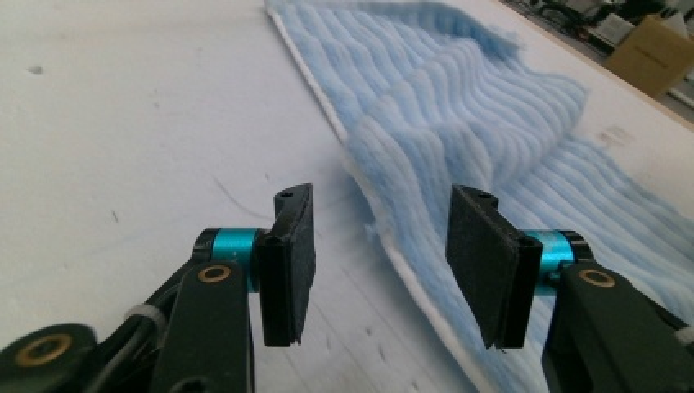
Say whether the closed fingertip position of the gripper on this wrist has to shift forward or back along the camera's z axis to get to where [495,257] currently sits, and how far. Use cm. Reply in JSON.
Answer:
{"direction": "back", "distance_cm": 3.5}

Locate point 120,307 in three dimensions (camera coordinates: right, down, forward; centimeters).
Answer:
(-7.7, 3.7, 12.0)

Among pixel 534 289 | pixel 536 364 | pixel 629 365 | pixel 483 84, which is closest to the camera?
pixel 629 365

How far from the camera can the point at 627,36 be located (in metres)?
2.379

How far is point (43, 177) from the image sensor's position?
0.141 m

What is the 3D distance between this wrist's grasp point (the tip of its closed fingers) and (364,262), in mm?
50

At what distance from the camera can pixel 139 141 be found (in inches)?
6.54

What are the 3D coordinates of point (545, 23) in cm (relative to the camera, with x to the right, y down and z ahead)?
(159.4, -138.7, 282.9)

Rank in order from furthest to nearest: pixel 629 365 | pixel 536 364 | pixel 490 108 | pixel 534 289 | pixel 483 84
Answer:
pixel 483 84
pixel 490 108
pixel 536 364
pixel 534 289
pixel 629 365

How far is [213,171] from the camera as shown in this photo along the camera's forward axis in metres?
0.167

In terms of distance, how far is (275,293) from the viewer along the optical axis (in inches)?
2.91

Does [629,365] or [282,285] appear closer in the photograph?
[629,365]

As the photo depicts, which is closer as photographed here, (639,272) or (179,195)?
(179,195)

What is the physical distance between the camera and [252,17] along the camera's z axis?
0.890ft

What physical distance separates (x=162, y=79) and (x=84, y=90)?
0.124 feet

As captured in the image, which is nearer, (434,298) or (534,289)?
(534,289)

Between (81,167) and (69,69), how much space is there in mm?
71

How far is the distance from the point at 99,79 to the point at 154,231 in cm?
10.2

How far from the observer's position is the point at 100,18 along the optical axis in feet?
0.715

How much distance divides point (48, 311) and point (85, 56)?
14.7 cm

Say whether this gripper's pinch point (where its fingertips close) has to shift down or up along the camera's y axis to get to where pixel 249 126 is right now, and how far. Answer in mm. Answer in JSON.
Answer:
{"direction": "up", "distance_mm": 45}

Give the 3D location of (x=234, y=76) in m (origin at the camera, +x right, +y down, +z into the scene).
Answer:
(-0.069, -0.074, 0.218)

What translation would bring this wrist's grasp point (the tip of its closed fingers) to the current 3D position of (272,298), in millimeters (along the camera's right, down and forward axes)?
(-25, 14, -39)

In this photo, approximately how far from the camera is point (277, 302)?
0.244ft

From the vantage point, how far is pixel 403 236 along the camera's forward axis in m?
0.165

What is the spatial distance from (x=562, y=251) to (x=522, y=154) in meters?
0.172

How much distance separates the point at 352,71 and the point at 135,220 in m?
0.176
